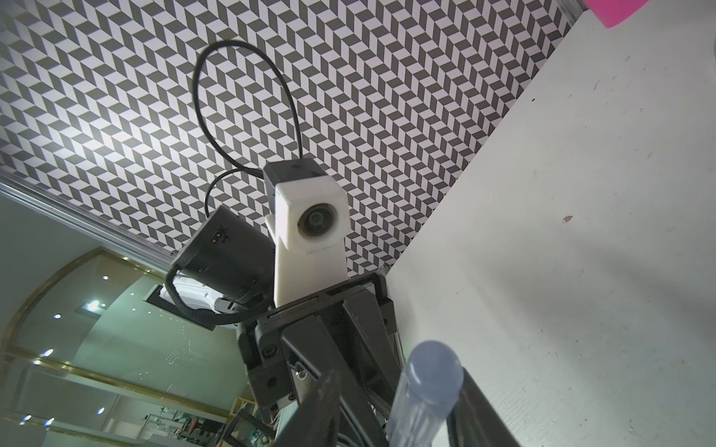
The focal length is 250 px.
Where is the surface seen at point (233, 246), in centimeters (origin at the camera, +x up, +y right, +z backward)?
(-1.1, -11.5, -20.6)

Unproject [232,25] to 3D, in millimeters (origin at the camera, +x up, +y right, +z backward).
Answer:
(351, -257, -454)

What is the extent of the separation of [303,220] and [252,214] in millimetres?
499

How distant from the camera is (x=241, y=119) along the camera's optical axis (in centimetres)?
50.9

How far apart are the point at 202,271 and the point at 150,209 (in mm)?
508

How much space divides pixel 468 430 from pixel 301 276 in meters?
0.13

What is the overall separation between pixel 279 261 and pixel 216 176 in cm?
49.8

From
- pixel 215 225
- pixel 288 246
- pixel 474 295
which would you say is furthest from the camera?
pixel 474 295

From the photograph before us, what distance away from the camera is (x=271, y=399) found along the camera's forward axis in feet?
0.52

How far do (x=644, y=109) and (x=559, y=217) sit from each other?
0.15 metres

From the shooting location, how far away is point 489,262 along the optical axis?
36.7cm

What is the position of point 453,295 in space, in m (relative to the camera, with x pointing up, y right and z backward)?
(-0.093, 0.126, -0.393)

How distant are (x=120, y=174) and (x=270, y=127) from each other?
1.071 ft

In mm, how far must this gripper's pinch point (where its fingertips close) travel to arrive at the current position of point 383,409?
48

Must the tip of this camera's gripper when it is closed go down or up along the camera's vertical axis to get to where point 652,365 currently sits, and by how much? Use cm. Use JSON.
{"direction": "down", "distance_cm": 4.3}

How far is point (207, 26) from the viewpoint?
17.74 inches

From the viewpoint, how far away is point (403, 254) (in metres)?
0.60

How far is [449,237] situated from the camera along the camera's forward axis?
48.2 centimetres

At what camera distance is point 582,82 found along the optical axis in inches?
15.84

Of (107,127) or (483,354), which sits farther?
(107,127)

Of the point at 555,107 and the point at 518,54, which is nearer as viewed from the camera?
the point at 555,107

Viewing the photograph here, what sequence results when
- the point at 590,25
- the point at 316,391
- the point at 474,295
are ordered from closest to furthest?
the point at 316,391 < the point at 474,295 < the point at 590,25

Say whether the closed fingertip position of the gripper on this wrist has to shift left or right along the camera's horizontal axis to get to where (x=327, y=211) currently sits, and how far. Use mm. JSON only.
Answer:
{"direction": "left", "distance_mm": 31}

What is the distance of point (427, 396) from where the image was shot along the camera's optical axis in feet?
0.22

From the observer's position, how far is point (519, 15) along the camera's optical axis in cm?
51.2

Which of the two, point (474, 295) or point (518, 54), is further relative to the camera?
point (518, 54)

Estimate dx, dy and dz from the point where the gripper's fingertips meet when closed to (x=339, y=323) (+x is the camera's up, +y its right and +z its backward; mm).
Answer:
(-4, -27, -67)
